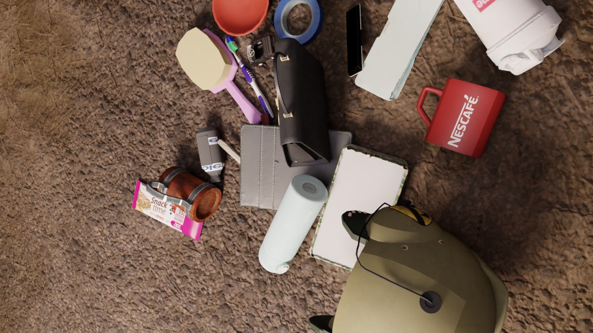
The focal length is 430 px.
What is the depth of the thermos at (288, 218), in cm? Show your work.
Edge pixels: (314, 176), (267, 271)
Actual size parallel to the image plane ≈ 18.6 cm
Size in the image = √((314 - 267)² + (271 - 176)²) = 106 px
Depth = focal length · actual size / size in the image = 430 · 18.6 / 106 = 75.5 cm
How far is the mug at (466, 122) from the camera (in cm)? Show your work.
Edge pixels: (417, 100), (493, 126)
Actual size parallel to the image plane ≈ 12.0 cm
Size in the image = √((493 - 417)² + (126 - 100)²) = 80 px
Depth = focal length · actual size / size in the image = 430 · 12.0 / 80 = 64.5 cm
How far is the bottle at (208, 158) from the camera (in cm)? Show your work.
Edge pixels: (205, 127), (216, 182)
Actual size parallel to the image plane ≈ 11.4 cm
Size in the image = √((216 - 205)² + (182 - 127)²) = 56 px
Depth = focal length · actual size / size in the image = 430 · 11.4 / 56 = 87.5 cm
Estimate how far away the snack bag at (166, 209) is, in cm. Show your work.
Edge pixels: (134, 192), (202, 227)
Actual size parallel to the image plane ≈ 16.8 cm
Size in the image = √((202 - 134)² + (227 - 192)²) = 76 px
Depth = focal length · actual size / size in the image = 430 · 16.8 / 76 = 95.1 cm
